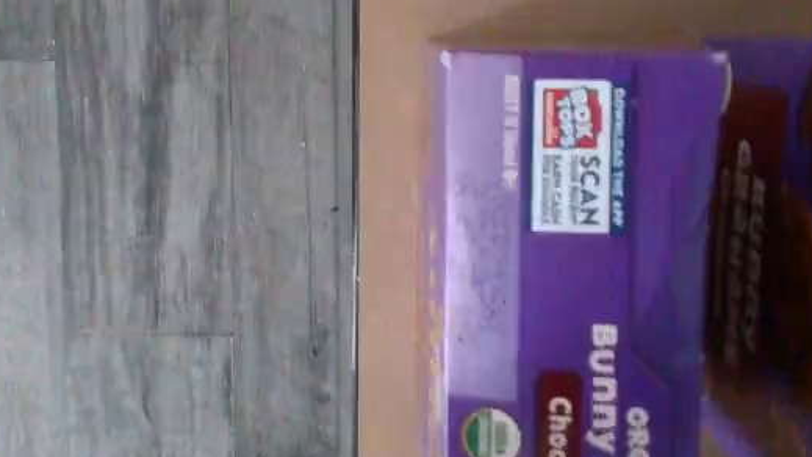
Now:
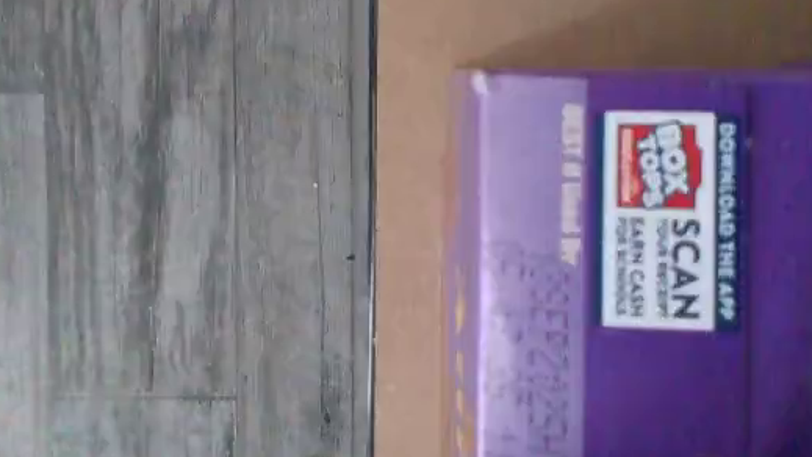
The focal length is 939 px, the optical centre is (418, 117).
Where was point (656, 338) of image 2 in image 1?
[569, 239]
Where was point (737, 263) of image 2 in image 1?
[625, 186]
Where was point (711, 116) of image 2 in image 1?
[608, 83]
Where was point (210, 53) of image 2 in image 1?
[206, 25]
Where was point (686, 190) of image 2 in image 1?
[590, 135]
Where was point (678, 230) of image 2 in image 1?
[585, 163]
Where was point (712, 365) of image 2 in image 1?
[608, 257]
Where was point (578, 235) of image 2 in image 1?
[515, 167]
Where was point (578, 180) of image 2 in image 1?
[515, 129]
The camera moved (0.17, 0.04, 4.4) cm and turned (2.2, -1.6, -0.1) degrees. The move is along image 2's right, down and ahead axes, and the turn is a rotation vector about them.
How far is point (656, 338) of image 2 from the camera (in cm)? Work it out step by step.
Same point in image 1: (569, 239)
Lens distortion: small
Without the rotation = (569, 239) rotated by (-2.2, 1.6, 0.1) degrees = (597, 277)
Disparity in y = 277 - 338 = -61 px
Pixels from centre = 277 - 117 = 160 px
Depth = (focal length * move down - pixels from centre * move ahead) / disparity = (939 * 0.04 - 160 * 4.4) / (-61) = (37.56 - 704) / (-61) = -666.44 / (-61) = 10.9 cm
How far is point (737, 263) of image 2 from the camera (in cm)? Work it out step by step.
Same point in image 1: (625, 186)
Lens distortion: small
Without the rotation = (625, 186) rotated by (-2.2, 1.6, 0.1) degrees = (653, 223)
Disparity in x = 653 - 737 = -84 px
Pixels from centre = 653 - 418 = 235 px
Depth = (focal length * move right - pixels from centre * move ahead) / disparity = (939 * 0.17 - 235 * 4.4) / (-84) = (159.63 - 1034) / (-84) = -874.37 / (-84) = 10.4 cm
